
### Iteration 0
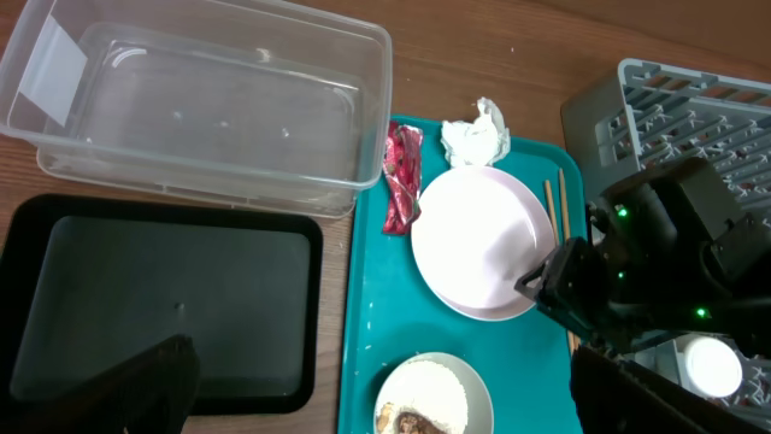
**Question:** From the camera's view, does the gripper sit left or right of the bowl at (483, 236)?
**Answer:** left


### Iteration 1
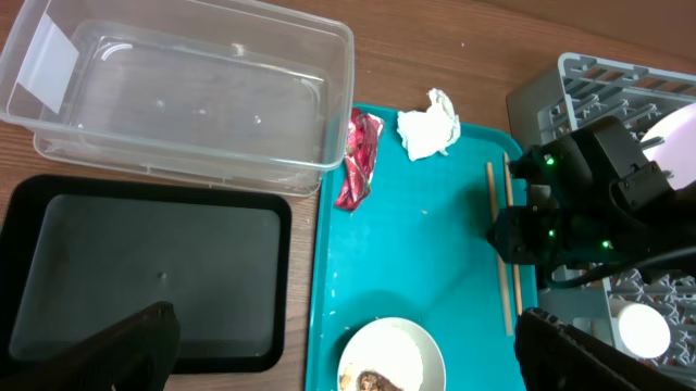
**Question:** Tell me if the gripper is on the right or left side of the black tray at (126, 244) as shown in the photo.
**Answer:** right

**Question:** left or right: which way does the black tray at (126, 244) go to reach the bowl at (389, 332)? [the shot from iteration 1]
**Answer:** right

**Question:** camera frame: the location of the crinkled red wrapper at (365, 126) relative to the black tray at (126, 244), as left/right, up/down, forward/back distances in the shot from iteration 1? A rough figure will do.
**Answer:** right: 26 centimeters, up: 14 centimeters, forward: 8 centimeters

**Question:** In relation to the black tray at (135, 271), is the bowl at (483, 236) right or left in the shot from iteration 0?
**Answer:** right

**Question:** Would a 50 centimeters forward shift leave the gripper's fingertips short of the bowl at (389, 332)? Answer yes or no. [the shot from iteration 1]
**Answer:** no

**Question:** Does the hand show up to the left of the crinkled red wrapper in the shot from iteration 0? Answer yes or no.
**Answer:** yes

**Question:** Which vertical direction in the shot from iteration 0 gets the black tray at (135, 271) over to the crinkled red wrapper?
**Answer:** up

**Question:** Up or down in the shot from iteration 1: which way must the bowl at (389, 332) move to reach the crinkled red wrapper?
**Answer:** up

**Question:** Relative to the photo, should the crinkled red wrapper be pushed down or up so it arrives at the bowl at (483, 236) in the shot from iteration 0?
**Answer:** down

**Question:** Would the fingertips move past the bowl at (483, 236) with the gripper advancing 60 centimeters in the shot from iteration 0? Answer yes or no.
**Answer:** yes

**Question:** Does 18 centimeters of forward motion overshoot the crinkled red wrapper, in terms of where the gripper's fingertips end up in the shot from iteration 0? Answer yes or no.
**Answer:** no

